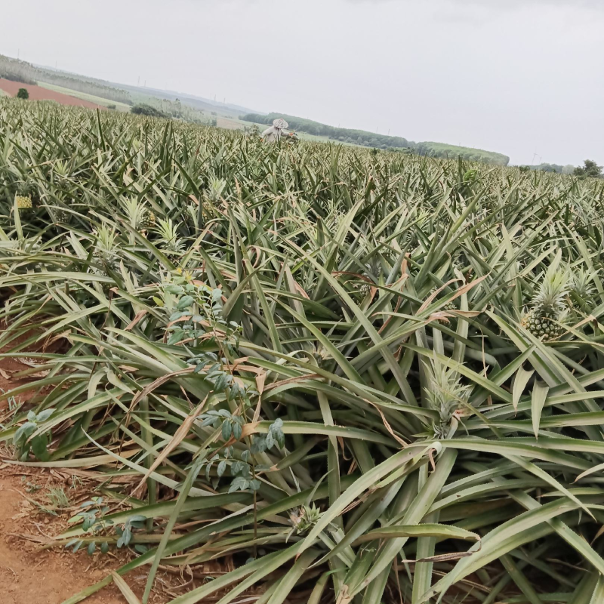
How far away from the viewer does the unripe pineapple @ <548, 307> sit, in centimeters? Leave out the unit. 195.0
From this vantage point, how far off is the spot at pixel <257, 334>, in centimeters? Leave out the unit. 217.1
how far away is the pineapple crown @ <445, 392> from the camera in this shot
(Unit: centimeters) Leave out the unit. 168.2
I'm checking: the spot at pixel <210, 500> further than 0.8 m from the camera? Yep
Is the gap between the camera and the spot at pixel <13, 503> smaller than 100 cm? Nope
